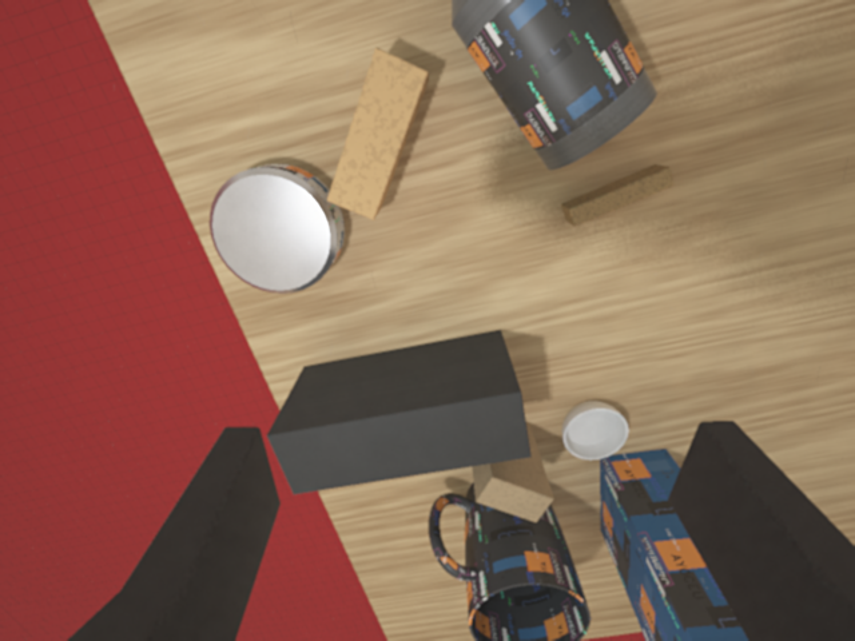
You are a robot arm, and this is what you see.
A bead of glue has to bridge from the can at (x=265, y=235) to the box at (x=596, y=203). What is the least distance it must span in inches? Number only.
6.1
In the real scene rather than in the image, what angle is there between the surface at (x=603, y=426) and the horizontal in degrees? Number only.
0
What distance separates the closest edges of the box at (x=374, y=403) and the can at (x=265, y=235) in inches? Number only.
2.9
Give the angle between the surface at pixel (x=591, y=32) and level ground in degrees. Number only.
20
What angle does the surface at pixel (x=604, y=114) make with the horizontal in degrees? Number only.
4
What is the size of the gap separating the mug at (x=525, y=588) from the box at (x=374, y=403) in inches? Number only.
2.9
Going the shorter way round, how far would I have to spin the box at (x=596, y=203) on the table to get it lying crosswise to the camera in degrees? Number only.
24
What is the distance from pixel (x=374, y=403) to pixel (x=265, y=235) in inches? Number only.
5.3
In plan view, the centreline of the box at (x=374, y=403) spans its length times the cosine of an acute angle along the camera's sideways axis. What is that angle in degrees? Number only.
12
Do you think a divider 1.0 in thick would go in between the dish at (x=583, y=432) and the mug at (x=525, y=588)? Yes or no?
yes
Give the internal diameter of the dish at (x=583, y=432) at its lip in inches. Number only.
2.0
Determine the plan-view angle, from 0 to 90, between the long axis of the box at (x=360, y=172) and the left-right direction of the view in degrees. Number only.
67
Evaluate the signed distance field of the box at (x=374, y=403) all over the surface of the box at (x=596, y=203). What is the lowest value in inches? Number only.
3.8
